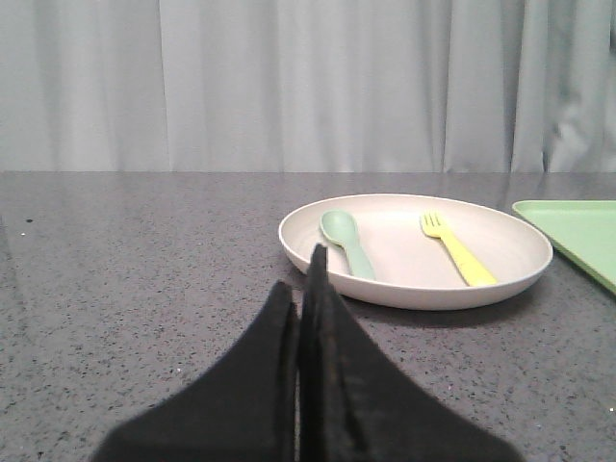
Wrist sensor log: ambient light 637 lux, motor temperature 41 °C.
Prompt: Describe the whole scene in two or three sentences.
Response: A shallow, pale round dish holding a green spoon and a yellow fork sits on a dark speckled surface. Part of a flat, light-green object shows at the right edge, and a pale curtain hangs in the background. The dark tip of a gripper points into the view from the bottom.

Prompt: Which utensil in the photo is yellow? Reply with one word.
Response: Fork

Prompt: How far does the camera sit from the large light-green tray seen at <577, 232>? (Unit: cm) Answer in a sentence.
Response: It's 49.3 centimetres away.

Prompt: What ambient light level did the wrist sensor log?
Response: 637 lux

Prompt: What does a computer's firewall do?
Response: It monitors network traffic and blocks connections that its rules don't allow.

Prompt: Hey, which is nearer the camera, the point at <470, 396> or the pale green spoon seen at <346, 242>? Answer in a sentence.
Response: That's the point at <470, 396>.

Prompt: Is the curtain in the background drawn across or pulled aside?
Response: The curtain is drawn across the background.

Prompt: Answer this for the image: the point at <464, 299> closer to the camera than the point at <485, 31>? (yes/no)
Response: Yes

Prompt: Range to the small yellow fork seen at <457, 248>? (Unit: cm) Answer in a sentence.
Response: I'd say 42.2 centimetres.

